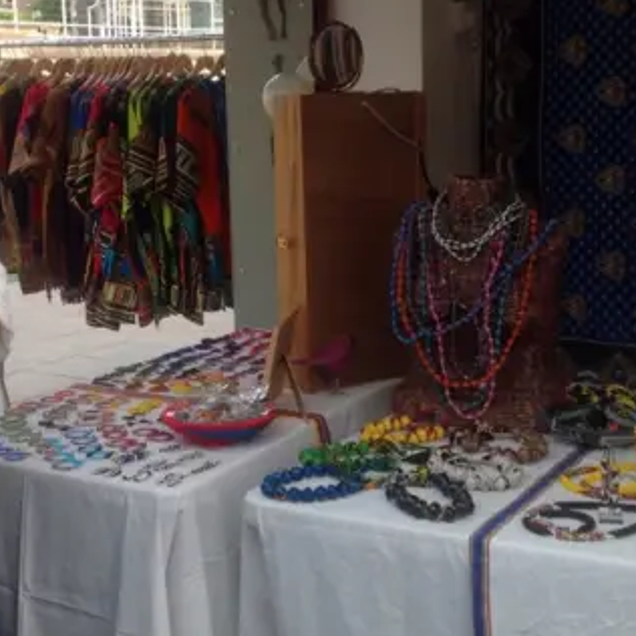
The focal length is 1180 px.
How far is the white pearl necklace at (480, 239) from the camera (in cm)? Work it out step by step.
Endpoints: (429, 215), (522, 215)
Actual size ≈ 16.4 cm
Size in pixels = 522 - 429 = 93 px
Distance = focal length · actual size / size in pixels = 1180 · 16.4 / 93 = 208.1 cm
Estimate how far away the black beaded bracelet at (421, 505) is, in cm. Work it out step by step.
Endpoints: (384, 496), (472, 496)
Actual size ≈ 13.1 cm
Size in pixels = 472 - 384 = 88 px
Distance = focal length · actual size / size in pixels = 1180 · 13.1 / 88 = 175.7 cm
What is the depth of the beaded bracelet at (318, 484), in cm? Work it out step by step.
Endpoints: (260, 484), (364, 484)
Actual size ≈ 16.3 cm
Size in pixels = 364 - 260 = 104 px
Distance = focal length · actual size / size in pixels = 1180 · 16.3 / 104 = 184.9 cm
